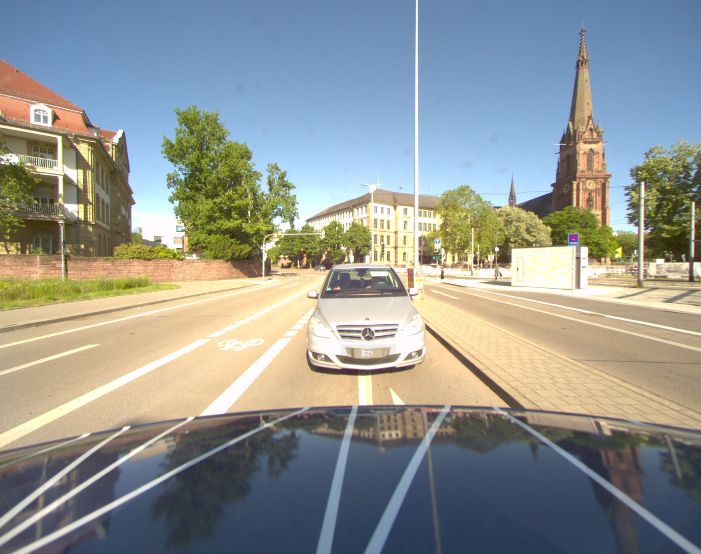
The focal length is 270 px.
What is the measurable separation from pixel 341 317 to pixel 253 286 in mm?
22278

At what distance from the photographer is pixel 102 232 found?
34246 millimetres

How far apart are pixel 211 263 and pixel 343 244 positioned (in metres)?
43.7

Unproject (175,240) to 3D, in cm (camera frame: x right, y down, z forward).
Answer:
(-4959, -1030, 7864)

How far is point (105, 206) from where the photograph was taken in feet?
119

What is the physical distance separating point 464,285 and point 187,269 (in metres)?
25.6

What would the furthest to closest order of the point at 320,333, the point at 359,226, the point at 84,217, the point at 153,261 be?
the point at 359,226
the point at 84,217
the point at 153,261
the point at 320,333

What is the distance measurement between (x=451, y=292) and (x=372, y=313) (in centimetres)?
1390

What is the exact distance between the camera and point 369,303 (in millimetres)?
4408

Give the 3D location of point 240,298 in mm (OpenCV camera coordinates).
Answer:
(-6001, 1176, 15234)

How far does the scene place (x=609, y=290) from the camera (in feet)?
57.0

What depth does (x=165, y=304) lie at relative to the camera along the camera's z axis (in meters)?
13.6

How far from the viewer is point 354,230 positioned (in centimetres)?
6812

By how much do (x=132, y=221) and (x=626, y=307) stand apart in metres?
78.8

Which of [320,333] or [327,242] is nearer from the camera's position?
[320,333]

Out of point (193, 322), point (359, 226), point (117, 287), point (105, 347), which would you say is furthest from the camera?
point (359, 226)

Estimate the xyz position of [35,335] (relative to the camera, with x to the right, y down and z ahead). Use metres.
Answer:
(-8.57, 1.58, 7.70)

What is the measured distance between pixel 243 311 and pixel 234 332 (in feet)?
12.2

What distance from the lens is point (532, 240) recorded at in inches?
2403

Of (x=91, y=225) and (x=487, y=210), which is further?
(x=487, y=210)

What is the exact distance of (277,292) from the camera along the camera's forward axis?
17.9 metres

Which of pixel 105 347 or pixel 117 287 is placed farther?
pixel 117 287

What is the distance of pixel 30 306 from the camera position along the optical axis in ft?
35.9
